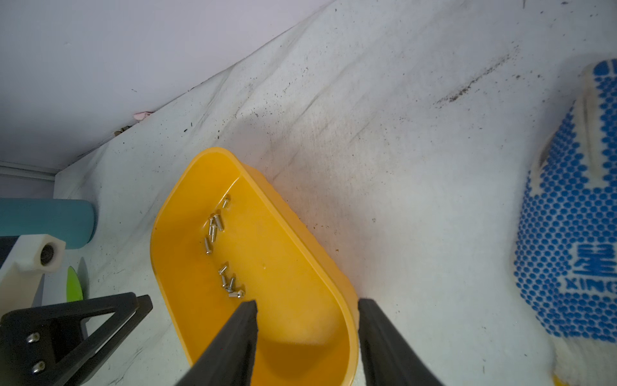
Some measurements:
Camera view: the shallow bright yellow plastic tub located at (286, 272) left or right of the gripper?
Left

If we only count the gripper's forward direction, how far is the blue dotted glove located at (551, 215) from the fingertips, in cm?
6.0 centimeters

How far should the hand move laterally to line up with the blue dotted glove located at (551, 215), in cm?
Right 16.3 centimeters

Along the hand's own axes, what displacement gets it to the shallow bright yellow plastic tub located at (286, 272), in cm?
Left 2.3 centimeters, down 10.6 centimeters, forward 12.4 centimeters

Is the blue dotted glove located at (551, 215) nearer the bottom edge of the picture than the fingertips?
No

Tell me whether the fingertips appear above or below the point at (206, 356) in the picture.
Above

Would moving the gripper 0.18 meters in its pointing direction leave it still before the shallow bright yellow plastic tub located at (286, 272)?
No

